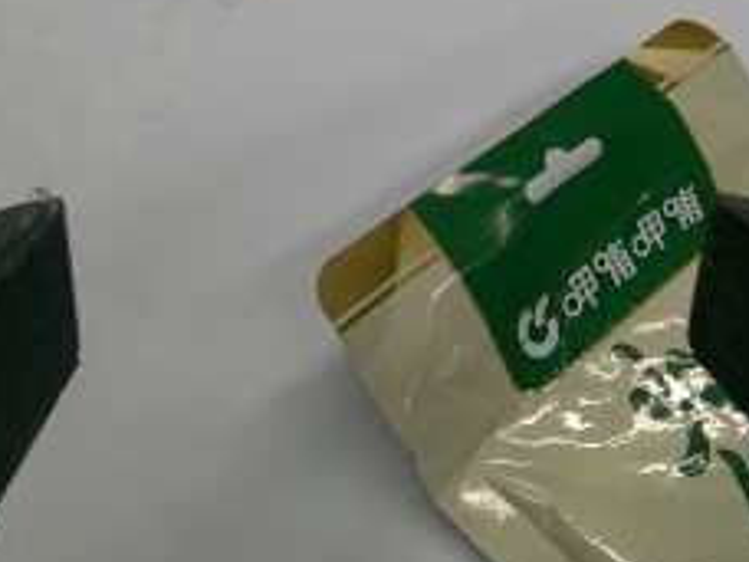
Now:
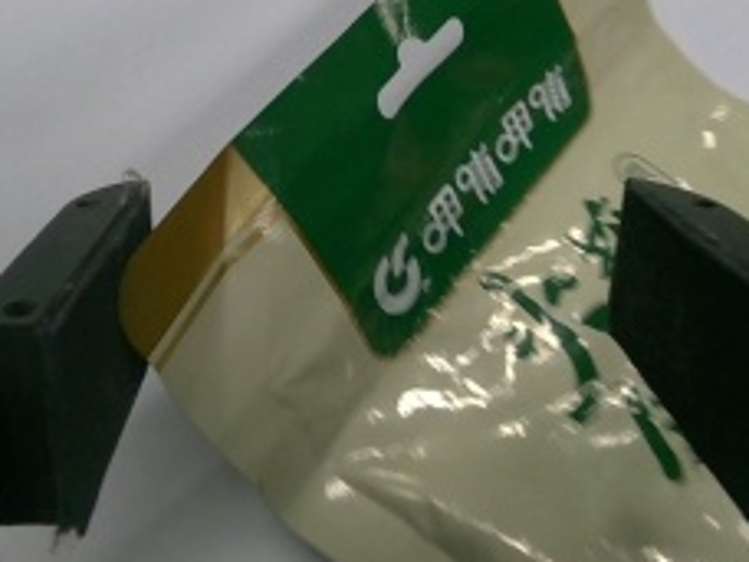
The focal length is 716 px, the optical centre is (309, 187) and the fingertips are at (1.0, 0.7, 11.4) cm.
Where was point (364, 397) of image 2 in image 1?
[505, 418]
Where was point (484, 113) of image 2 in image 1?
[621, 214]
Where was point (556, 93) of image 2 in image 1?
[689, 208]
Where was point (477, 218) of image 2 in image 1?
[611, 296]
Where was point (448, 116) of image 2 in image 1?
[588, 211]
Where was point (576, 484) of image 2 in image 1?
[682, 524]
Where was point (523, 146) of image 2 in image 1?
[656, 246]
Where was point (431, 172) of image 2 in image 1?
[572, 252]
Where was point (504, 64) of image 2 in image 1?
[640, 177]
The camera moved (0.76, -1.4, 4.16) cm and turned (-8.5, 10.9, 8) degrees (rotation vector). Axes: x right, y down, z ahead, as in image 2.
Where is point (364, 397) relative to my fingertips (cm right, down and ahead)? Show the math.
In image 1: (505, 418)
Lens distortion: small
With the camera's turn undone = (505, 418) rotated by (8.5, -10.9, -8) degrees = (381, 281)
Shift in y = 281 - 397 = -116 px
Pixels from centre = 281 - 187 = 94 px
Depth = (focal length * move down - pixels from centre * move ahead) / shift = (716 * (-1.4) - 94 * 4.16) / (-116) = (-1002.4 - 391.04) / (-116) = -1393.44 / (-116) = 12.0 cm
Right of the camera = (x - centre x) * depth / focal length = (364 - 309) * 12.0 / 716 = 0.9 cm
Down from the camera = (y - centre y) * depth / focal length = (397 - 187) * 12.0 / 716 = 3.5 cm
From the fingertips = (right, down, depth) - fingertips = (0.9, 3.5, 12.0) - (1.0, 0.7, 11.4) = (-0.1, 2.8, 0.6) cm
Is that point where the fingertips would close? no
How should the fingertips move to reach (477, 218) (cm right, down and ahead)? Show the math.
In image 1: (611, 296)
Lens distortion: small
With the camera's turn undone = (611, 296) rotated by (8.5, -10.9, -8) degrees = (463, 155)
Shift in y = 155 - 218 = -63 px
Pixels from centre = 155 - 187 = -32 px
Depth = (focal length * move down - pixels from centre * move ahead) / shift = (716 * (-1.4) - (-32) * 4.16) / (-63) = (-1002.4 - (-133.12)) / (-63) = -869.28 / (-63) = 13.8 cm
Right of the camera = (x - centre x) * depth / focal length = (477 - 309) * 13.8 / 716 = 3.2 cm
Down from the camera = (y - centre y) * depth / focal length = (218 - 187) * 13.8 / 716 = 0.6 cm
From the fingertips = (right, down, depth) - fingertips = (3.2, 0.6, 13.8) - (1.0, 0.7, 11.4) = (2.2, -0.1, 2.4) cm
Is that point where the fingertips would close? no
